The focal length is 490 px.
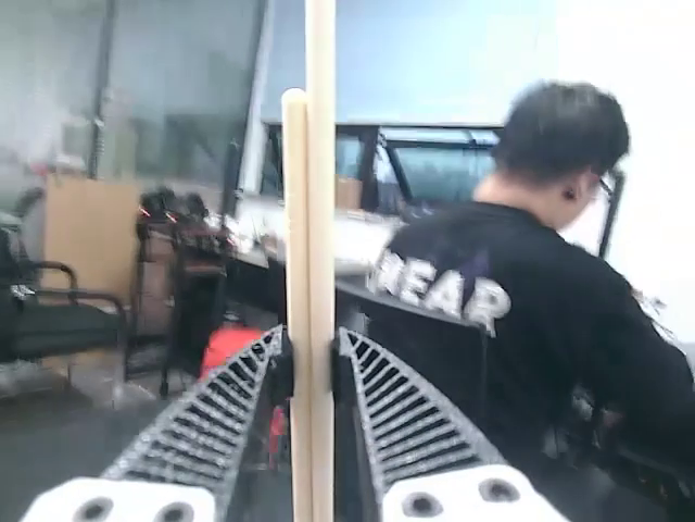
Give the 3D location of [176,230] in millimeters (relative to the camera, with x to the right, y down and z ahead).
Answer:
(-742, -109, 2229)

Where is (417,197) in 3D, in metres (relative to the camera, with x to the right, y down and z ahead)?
(0.434, -0.322, 2.792)

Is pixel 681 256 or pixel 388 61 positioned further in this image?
pixel 388 61

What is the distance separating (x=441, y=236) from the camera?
78.5 cm

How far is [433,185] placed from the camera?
2727 millimetres

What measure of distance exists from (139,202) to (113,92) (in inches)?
34.07

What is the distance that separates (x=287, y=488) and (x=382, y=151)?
2.522m

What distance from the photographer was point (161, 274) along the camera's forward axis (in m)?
2.526

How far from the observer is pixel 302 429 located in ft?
0.445

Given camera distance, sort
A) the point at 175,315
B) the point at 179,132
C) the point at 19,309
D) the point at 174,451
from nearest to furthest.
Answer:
the point at 174,451, the point at 19,309, the point at 175,315, the point at 179,132

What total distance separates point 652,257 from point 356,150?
1.642m

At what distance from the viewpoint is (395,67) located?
2.708 meters

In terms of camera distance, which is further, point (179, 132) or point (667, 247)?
point (179, 132)

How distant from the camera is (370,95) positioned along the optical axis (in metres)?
2.814

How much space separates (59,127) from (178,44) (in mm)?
876

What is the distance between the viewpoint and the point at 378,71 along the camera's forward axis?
2777 mm

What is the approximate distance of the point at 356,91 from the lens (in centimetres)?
287.0

